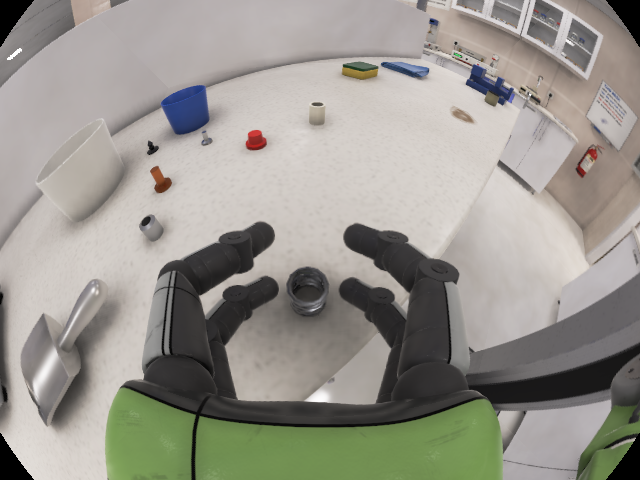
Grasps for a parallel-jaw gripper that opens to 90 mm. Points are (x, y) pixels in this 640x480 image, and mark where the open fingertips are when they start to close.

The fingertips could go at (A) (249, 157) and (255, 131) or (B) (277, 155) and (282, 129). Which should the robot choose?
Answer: A

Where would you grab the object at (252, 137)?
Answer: [[249, 156], [262, 132]]

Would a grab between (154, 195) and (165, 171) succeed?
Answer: Yes

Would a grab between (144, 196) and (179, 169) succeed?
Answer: Yes

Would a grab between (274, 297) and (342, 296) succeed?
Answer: Yes

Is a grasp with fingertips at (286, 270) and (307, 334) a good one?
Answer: Yes

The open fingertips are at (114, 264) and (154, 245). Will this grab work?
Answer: No

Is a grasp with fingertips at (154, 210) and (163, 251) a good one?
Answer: Yes

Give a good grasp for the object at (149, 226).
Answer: [[139, 245], [168, 217]]

